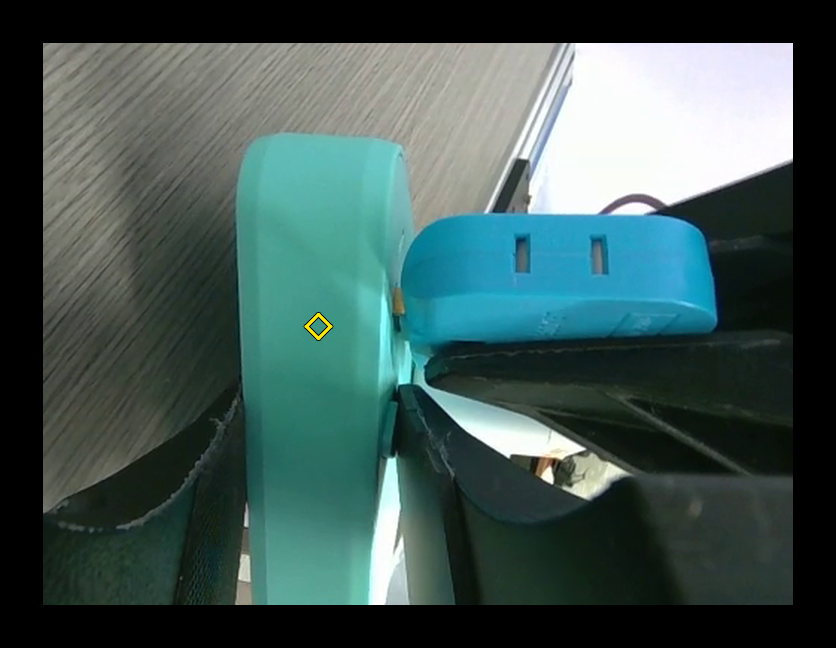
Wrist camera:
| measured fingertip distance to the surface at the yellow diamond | 1.5in |
